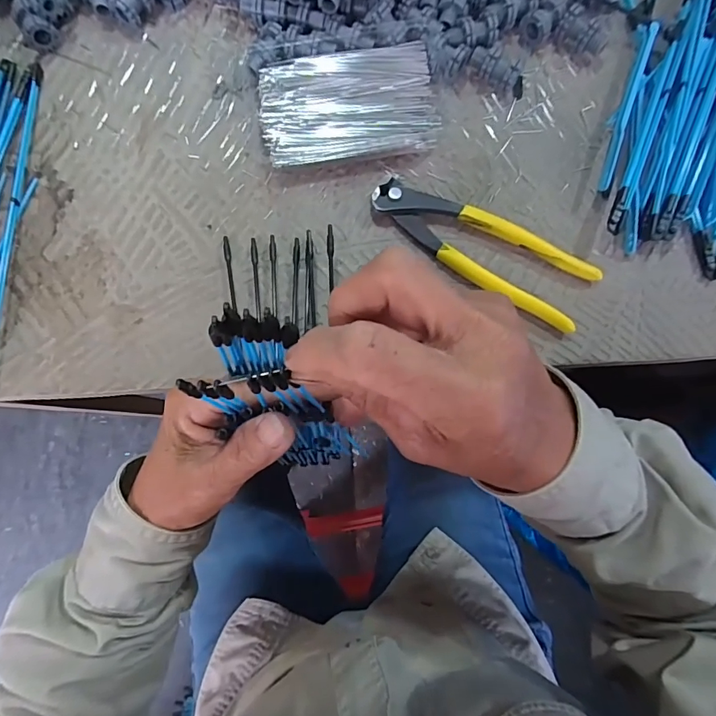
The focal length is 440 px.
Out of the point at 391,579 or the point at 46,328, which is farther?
the point at 391,579

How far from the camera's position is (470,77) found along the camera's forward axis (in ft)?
1.13

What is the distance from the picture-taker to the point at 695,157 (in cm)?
30.8

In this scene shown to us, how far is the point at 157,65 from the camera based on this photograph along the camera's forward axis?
1.151ft

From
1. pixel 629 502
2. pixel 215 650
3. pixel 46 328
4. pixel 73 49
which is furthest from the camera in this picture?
pixel 215 650

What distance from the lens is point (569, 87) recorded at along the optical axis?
34.3cm

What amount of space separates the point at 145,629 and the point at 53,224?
282 mm

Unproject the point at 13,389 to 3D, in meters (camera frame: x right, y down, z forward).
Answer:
(-0.236, 0.022, 0.301)

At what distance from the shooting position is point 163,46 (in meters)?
0.35

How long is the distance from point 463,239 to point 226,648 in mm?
439

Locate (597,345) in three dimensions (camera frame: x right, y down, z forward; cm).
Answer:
(16.7, -0.8, 30.6)

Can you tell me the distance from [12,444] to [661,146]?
1.30 metres

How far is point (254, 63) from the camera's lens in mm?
331

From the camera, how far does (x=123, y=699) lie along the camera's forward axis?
9.39 inches

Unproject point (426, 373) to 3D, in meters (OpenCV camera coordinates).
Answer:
(0.021, 0.005, 0.135)

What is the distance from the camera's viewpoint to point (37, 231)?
32.3 centimetres

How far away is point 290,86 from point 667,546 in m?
0.37

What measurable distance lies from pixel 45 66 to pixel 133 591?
39.3 centimetres

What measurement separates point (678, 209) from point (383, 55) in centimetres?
23.8

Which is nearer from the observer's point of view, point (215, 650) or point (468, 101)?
point (468, 101)

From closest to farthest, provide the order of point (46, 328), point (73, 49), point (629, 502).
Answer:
point (629, 502) → point (46, 328) → point (73, 49)

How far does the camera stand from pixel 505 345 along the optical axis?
145 millimetres

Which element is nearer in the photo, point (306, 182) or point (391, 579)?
point (306, 182)
